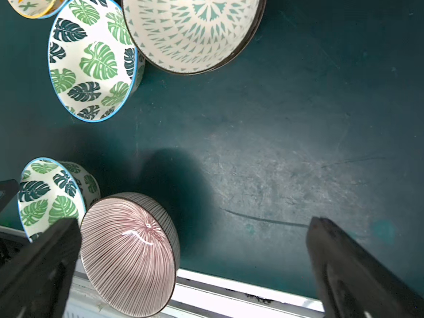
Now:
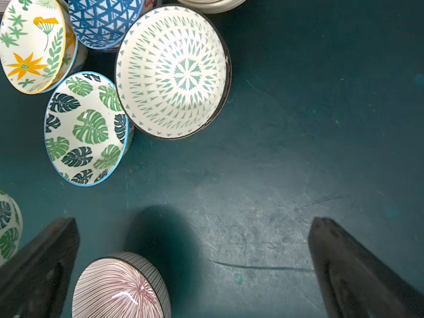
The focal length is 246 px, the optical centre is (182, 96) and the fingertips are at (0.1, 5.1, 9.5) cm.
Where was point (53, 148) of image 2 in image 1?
[58, 80]
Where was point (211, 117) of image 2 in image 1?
[234, 51]
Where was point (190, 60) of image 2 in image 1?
out of view
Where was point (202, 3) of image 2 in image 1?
out of view
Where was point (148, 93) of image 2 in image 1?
[161, 22]
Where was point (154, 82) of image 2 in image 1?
[169, 10]
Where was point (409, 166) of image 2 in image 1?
out of view
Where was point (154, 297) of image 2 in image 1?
[163, 236]
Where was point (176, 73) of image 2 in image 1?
out of view
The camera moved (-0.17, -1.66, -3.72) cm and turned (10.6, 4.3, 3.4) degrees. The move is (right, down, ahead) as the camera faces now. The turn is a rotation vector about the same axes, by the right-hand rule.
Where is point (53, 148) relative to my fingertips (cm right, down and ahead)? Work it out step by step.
Match in image 1: (58, 80)
Lens distortion: small
Without the rotation = (58, 80) rotated by (-10.6, -4.3, -3.4) degrees = (33, 134)
Disparity in x = 33 - 53 = -20 px
Pixels from centre = 33 - 182 = -149 px
Depth = (focal length * move right - pixels from centre * move ahead) / disparity = (246 * (-0.17) - (-149) * (-3.72)) / (-20) = (-41.82 - 554.28) / (-20) = -596.1 / (-20) = 29.8 cm
Right of the camera ≈ -15.8 cm
Down from the camera ≈ 5.9 cm
Offset = (right, down, depth) - fingertips = (-15.8, 5.9, 29.8) - (0.1, 5.1, 9.5) = (-15.9, 0.8, 20.3) cm
Would the fingertips close on that exact spot? no
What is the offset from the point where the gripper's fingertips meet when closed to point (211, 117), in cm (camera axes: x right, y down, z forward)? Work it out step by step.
Match in image 1: (234, 51)
Lens distortion: small, but non-square pixels can throw off triangulation
Depth ≈ 22.4 cm
Right of the camera = (x - centre x) * depth / focal length = (211 - 182) * 22.4 / 246 = 2.6 cm
Down from the camera = (y - centre y) * depth / focal length = (117 - 96) * 22.4 / 246 = 1.9 cm
Offset = (right, down, depth) - fingertips = (2.6, 1.9, 22.4) - (0.1, 5.1, 9.5) = (2.5, -3.2, 12.9) cm
Would the fingertips close on that exact spot? no
